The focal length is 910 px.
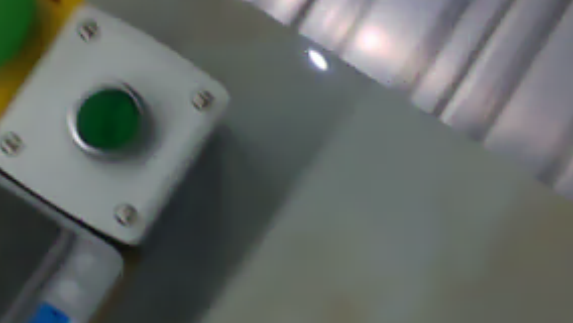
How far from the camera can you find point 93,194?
0.33 metres

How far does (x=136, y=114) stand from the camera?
322 mm

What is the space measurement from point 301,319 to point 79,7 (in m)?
0.17

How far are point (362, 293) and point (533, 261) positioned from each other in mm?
80

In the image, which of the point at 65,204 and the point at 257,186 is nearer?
the point at 65,204

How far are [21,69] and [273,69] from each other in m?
0.12

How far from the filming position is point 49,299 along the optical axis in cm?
33.4

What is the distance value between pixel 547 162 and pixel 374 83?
8.8cm

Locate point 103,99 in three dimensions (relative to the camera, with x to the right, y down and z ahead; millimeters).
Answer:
(-65, -22, 322)

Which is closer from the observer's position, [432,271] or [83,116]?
[83,116]

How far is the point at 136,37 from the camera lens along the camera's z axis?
336 mm

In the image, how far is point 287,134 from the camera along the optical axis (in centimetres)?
41.4

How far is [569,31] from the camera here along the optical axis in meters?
0.44

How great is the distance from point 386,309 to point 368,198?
5.0 cm

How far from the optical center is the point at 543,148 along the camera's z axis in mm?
433

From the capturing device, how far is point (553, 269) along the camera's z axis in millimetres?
426

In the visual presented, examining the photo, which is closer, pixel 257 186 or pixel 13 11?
pixel 13 11

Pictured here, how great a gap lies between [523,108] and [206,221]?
0.15 m

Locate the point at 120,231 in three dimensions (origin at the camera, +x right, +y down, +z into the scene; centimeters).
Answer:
(-6.1, 2.6, 33.1)

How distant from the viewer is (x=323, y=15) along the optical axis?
424 millimetres

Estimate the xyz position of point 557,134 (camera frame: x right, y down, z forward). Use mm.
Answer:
(124, -12, 434)
